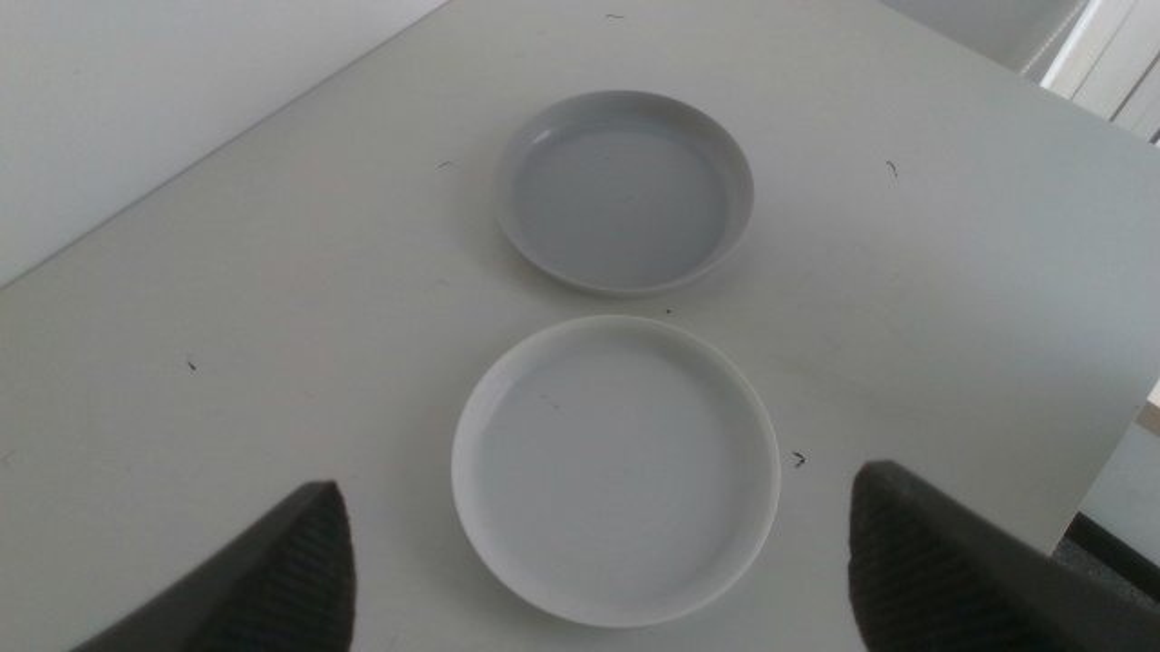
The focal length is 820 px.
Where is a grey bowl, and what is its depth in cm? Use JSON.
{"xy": [626, 189], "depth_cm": 63.7}
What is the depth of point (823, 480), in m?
0.497
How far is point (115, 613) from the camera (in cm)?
45.2
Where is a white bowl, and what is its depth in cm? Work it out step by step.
Position in the image: (617, 464)
Edges: (452, 471), (780, 471)
Span in the image = 780 - 452 = 328 px
Physical span ~ 18.9 cm
Distance = focal length * physical span / span in the image = 820 * 18.9 / 328 = 47.2 cm
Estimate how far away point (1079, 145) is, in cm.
65.4
